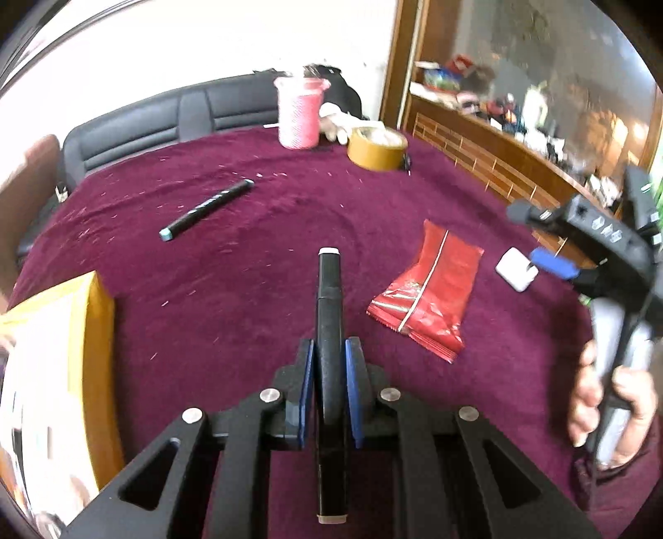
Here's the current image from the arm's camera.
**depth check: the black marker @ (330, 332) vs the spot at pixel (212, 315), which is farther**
the spot at pixel (212, 315)

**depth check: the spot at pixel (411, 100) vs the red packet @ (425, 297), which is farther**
the spot at pixel (411, 100)

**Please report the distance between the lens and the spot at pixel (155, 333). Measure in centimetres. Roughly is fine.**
18 centimetres

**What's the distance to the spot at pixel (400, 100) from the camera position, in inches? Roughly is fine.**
51 inches

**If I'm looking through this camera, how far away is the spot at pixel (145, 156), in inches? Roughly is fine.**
17 inches

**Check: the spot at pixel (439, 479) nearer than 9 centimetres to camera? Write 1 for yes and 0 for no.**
1

